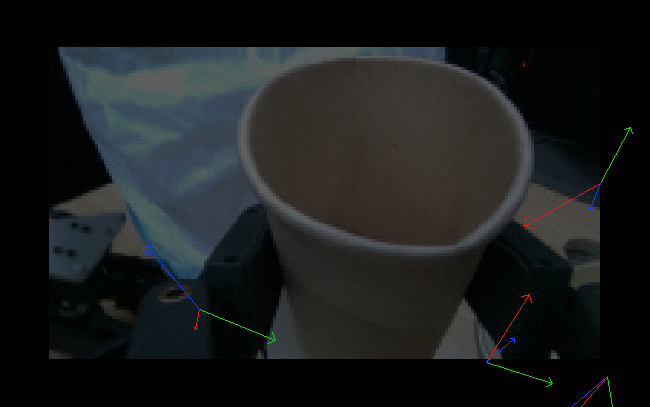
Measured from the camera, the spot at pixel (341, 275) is 64 millimetres away.
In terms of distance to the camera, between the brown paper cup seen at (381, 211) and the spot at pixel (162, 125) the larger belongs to the spot at pixel (162, 125).
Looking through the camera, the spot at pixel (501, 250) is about 78 millimetres away.
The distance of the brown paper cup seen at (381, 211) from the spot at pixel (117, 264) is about 254 millimetres.
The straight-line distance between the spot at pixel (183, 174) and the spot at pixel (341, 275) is 123 millimetres.
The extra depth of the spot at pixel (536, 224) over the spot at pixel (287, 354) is 117 millimetres.
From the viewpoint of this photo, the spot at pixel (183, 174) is 164 millimetres away.
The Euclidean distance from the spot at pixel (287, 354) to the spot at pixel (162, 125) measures 204 millimetres.
